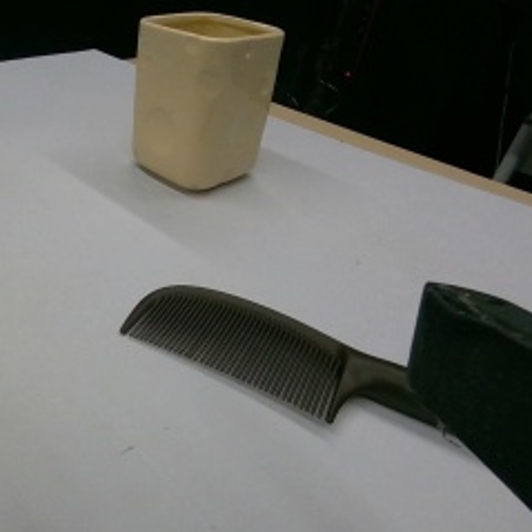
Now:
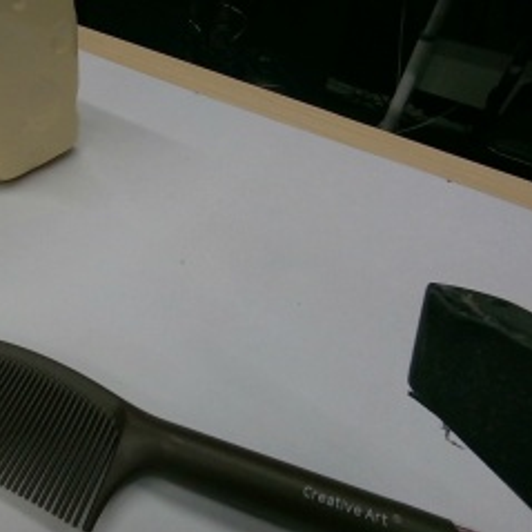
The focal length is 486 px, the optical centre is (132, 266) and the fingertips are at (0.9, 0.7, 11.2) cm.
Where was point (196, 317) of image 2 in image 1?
[379, 302]
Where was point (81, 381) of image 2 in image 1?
[304, 329]
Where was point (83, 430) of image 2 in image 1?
[311, 359]
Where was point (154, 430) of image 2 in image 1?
[376, 366]
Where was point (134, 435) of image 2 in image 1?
[355, 367]
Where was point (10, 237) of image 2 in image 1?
[212, 230]
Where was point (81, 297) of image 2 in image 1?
[281, 277]
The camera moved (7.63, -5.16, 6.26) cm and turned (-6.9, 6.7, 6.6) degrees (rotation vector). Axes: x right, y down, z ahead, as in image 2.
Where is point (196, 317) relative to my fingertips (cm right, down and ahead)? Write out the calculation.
In image 1: (379, 302)
Lens distortion: small
With the camera's turn undone = (379, 302) rotated by (6.9, -6.7, -6.6) degrees = (311, 219)
Disparity in x = 311 − 196 = 115 px
Pixels from centre = 311 − 132 = 179 px
Depth = (focal length × move right − pixels from centre × move ahead) ÷ disparity = (486 × 7.63 − 179 × 6.26) ÷ 115 = (3708.18 − 1120.54) ÷ 115 = 2587.64 ÷ 115 = 22.5 cm
Right of the camera = (x − centre x) × depth ÷ focal length = (196 − 132) × 22.5 ÷ 486 = 3.0 cm
Down from the camera = (y − centre y) × depth ÷ focal length = (317 − 266) × 22.5 ÷ 486 = 2.4 cm
Offset = (right, down, depth) − fingertips = (3.0, 2.4, 22.5) − (0.9, 0.7, 11.2) = (2.1, 1.7, 11.3) cm
Between the fingers? no
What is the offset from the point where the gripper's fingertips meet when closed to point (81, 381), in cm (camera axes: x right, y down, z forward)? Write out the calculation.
In image 1: (304, 329)
Lens distortion: small
With the camera's turn undone = (304, 329) rotated by (6.9, -6.7, -6.6) degrees = (244, 253)
Disparity in x = 244 − 81 = 163 px
Pixels from centre = 244 − 132 = 112 px
Depth = (focal length × move right − pixels from centre × move ahead) ÷ disparity = (486 × 7.63 − 112 × 6.26) ÷ 163 = (3708.18 − 701.12) ÷ 163 = 3007.06 ÷ 163 = 18.4 cm
Right of the camera = (x − centre x) × depth ÷ focal length = (81 − 132) × 18.4 ÷ 486 = -1.9 cm
Down from the camera = (y − centre y) × depth ÷ focal length = (381 − 266) × 18.4 ÷ 486 = 4.4 cm
Offset = (right, down, depth) − fingertips = (-1.9, 4.4, 18.4) − (0.9, 0.7, 11.2) = (-2.8, 3.7, 7.2) cm
Between the fingers? no
